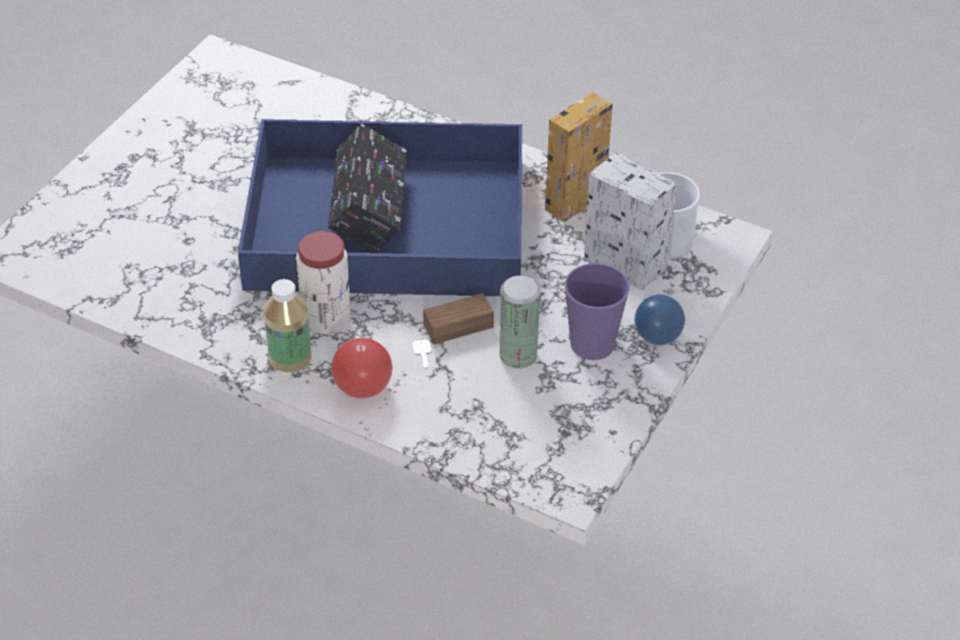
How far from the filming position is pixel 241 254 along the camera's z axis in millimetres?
2471

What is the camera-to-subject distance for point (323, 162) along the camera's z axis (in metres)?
2.719

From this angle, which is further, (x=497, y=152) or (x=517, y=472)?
(x=497, y=152)

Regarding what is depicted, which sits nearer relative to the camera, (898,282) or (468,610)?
(468,610)

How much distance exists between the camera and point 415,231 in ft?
8.563

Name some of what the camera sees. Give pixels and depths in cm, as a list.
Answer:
- ball [659, 319]: 240.3 cm
- box [629, 219]: 245.9 cm

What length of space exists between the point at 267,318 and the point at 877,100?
6.997ft

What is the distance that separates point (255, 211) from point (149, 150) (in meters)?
0.250

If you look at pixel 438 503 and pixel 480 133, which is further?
pixel 438 503

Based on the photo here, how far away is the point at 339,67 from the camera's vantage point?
4.111 meters

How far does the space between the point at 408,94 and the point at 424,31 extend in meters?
0.246

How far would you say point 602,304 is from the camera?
2441mm

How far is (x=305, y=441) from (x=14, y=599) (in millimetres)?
602

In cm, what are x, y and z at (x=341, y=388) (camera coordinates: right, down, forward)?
(-18.5, 9.2, 234.8)

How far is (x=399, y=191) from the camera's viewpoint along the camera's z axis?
2590 millimetres

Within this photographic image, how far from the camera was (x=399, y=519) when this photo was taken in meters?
3.173

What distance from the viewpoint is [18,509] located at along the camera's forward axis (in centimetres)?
318.1

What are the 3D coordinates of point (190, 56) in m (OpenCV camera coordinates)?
(-0.481, -0.437, 2.911)
